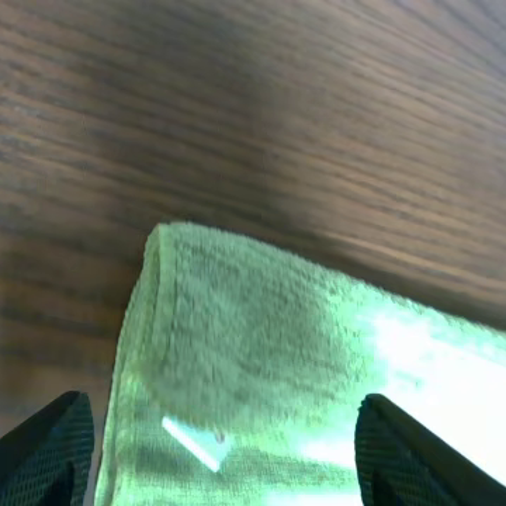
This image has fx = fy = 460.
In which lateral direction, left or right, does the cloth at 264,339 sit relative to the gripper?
Right

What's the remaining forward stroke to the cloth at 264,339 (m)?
Roughly 0.045 metres

